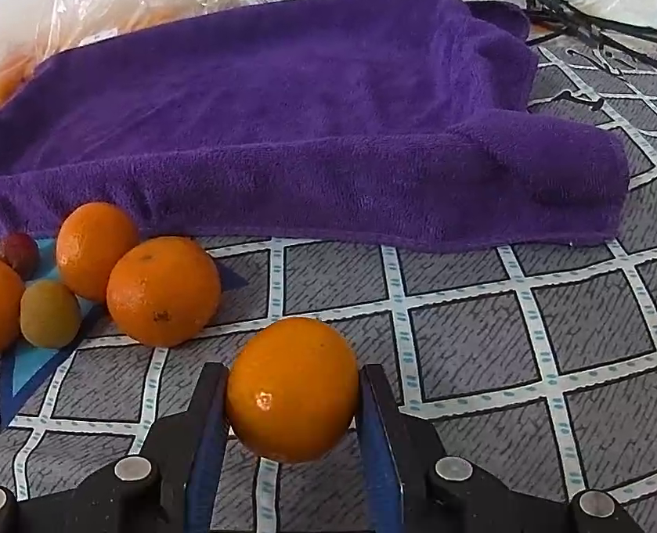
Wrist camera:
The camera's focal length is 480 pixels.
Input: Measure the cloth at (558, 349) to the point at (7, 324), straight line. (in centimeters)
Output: 20.4
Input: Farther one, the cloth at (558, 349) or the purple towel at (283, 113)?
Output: purple towel
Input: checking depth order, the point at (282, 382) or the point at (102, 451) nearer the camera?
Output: point at (282, 382)
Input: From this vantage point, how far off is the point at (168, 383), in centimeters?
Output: 15.3
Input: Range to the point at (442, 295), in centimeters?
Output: 15.9
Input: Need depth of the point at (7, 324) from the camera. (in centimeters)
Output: 16.4
